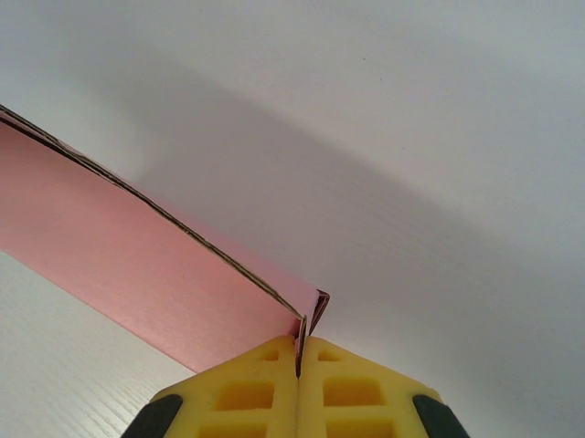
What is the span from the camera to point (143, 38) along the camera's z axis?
0.284 metres

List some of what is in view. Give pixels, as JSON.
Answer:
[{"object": "paper box", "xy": [119, 246]}]

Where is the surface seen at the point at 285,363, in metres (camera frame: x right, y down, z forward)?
(-0.002, 0.031, 0.076)

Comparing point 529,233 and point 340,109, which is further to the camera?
point 340,109

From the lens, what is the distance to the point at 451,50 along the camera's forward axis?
25.3cm

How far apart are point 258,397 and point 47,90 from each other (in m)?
0.309

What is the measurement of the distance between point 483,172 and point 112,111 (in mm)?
262

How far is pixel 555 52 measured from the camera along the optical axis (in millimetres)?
244

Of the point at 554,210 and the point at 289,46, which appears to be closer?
the point at 554,210

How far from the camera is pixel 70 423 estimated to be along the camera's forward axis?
200 mm

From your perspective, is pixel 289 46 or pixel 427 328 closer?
pixel 427 328

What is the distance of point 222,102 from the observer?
0.257m

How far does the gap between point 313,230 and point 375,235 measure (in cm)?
3.7

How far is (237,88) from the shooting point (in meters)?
0.260

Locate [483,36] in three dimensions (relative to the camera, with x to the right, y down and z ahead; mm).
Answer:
(136, -132, 254)

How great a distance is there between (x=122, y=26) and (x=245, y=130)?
151mm

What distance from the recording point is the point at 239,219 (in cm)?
22.8

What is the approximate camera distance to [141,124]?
10.17 inches
